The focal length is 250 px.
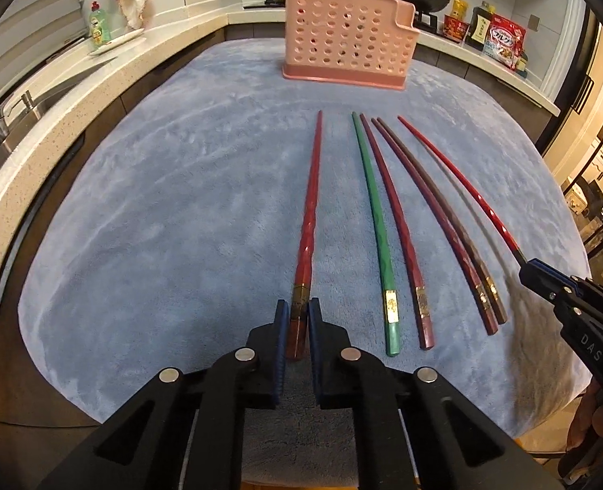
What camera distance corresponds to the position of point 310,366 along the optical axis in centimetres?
12.2

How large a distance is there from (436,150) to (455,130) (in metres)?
0.09

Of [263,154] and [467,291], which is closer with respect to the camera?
[467,291]

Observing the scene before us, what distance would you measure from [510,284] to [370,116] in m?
0.22

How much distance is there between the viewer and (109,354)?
111 mm

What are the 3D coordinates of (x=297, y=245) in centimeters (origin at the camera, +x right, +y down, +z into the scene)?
(-0.3, 0.0, 15.8)

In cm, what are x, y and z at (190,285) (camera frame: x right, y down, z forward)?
(-6.7, 2.5, 13.9)

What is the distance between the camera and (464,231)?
0.566 feet

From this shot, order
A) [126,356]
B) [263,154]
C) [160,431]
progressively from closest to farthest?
[160,431] < [126,356] < [263,154]

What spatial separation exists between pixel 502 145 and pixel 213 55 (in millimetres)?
529

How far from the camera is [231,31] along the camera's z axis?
21.12 inches

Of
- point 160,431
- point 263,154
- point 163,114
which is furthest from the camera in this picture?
point 163,114

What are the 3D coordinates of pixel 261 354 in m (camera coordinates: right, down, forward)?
(-0.013, 0.037, 0.079)

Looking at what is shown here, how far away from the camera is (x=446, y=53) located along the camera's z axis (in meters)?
0.50

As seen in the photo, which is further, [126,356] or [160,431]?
[126,356]

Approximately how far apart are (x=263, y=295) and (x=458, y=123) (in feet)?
1.12

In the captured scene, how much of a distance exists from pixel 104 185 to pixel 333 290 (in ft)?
0.73

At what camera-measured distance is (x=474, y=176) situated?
0.698 ft

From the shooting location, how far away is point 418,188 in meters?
0.19

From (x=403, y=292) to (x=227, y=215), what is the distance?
0.420ft

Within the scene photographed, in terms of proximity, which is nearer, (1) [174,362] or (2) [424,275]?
(1) [174,362]

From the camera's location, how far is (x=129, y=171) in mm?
185

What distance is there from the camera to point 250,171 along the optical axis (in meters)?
0.19
